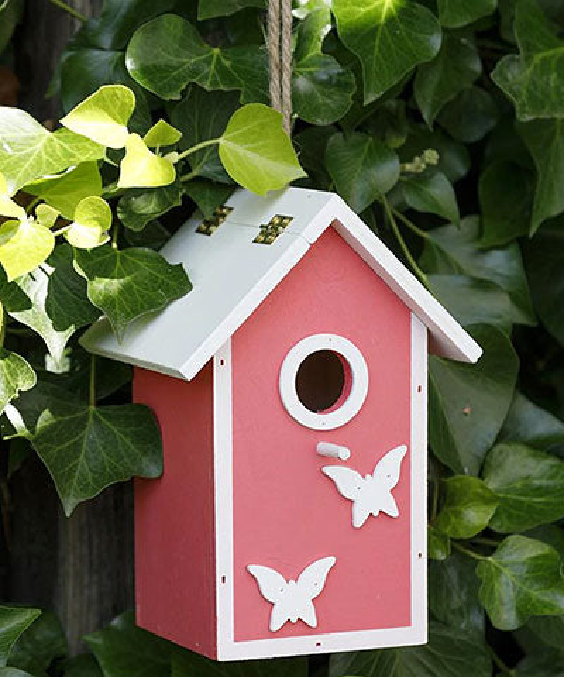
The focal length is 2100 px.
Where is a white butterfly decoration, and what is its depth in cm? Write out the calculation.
Pixel: (292, 591)
Edges: (267, 600), (336, 560)
Span in the image = √((336 − 267)² + (600 − 560)²) = 80 px
Physical span ≈ 3.8 cm
Distance from the camera = focal length × physical span / span in the image = 2100 × 3.8 / 80 = 99.8 cm
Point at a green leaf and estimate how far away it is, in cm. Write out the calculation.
Pixel: (88, 442)
Edges: (9, 416), (161, 466)
Span in the image = √((161 − 9)² + (466 − 416)²) = 160 px
Physical span ≈ 7.9 cm
Distance from the camera = focal length × physical span / span in the image = 2100 × 7.9 / 160 = 103.7 cm
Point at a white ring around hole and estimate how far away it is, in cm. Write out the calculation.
Pixel: (353, 394)
Edges: (316, 429), (332, 334)
Span in the image = √((332 − 316)² + (429 − 334)²) = 96 px
Physical span ≈ 4.5 cm
Distance from the camera = focal length × physical span / span in the image = 2100 × 4.5 / 96 = 98.4 cm
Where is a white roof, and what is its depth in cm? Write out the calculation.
Pixel: (255, 278)
Edges: (83, 334), (396, 258)
Span in the image = √((396 − 83)² + (334 − 258)²) = 322 px
Physical span ≈ 15.2 cm
Distance from the camera = focal length × physical span / span in the image = 2100 × 15.2 / 322 = 99.1 cm
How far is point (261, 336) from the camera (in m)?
0.988
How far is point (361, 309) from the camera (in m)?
1.008
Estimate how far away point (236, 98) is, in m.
1.068
